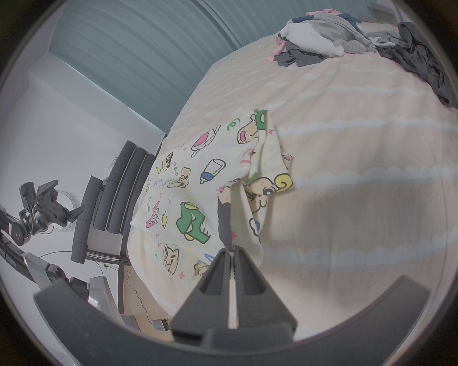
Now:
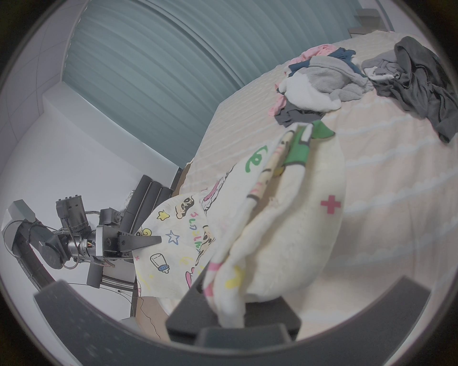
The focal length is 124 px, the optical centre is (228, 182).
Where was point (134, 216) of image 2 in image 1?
[117, 184]
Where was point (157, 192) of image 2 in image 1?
[141, 159]
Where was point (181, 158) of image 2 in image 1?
[167, 123]
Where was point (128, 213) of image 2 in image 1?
[110, 181]
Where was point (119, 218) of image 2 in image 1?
[102, 186]
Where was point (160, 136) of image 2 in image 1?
[146, 99]
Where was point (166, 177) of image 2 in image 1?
[152, 143]
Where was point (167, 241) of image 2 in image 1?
moved
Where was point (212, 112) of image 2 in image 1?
[205, 74]
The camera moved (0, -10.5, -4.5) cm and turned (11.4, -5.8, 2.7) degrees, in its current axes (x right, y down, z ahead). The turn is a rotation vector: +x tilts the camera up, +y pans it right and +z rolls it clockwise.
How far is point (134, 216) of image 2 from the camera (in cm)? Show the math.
Match in image 1: (117, 184)
Lens distortion: too large to triangulate
Depth: about 134.7 cm
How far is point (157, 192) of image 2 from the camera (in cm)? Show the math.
Match in image 1: (141, 159)
Lens distortion: too large to triangulate
Depth: about 172.6 cm
